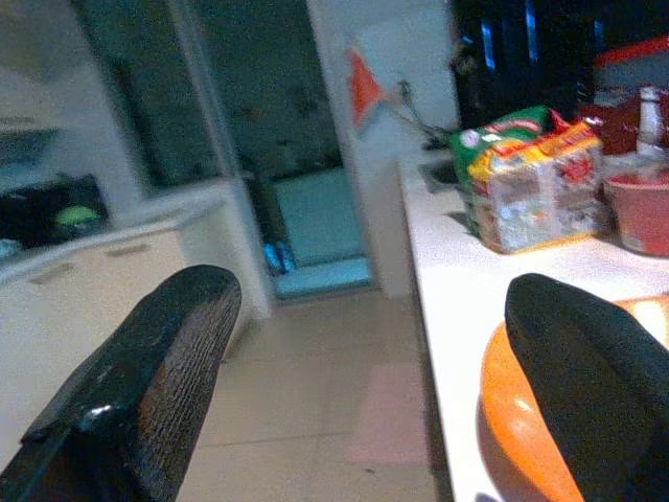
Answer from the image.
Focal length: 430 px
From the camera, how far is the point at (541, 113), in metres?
0.596 m
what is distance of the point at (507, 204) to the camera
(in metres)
0.525 m
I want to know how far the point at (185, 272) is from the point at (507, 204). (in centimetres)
50.4 cm
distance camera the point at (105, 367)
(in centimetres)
6.2 cm
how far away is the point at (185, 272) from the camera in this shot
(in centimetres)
8.7 cm
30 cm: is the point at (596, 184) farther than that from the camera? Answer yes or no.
yes
